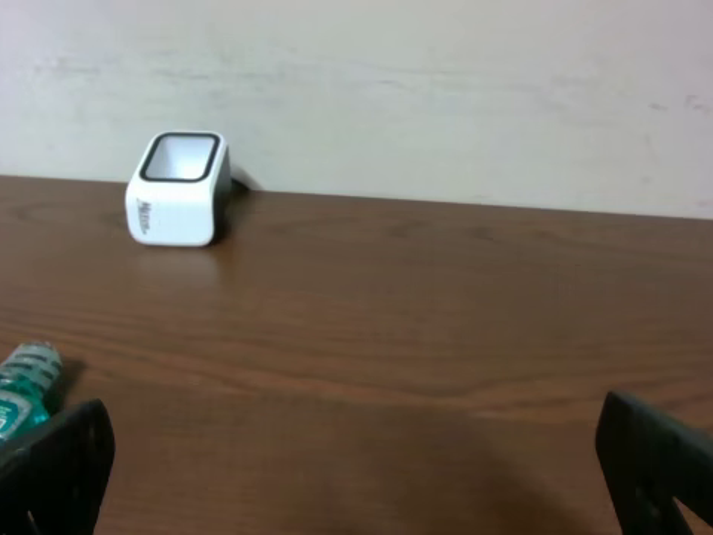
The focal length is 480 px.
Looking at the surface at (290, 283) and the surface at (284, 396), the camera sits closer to the surface at (284, 396).
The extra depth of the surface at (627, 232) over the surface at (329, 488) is 11.2 in.
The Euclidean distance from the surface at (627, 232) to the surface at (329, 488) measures 18.1 in.
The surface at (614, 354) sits 14.8 in from the camera.
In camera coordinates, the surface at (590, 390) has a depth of 13.4 in.
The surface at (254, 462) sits 11.0 in from the camera.
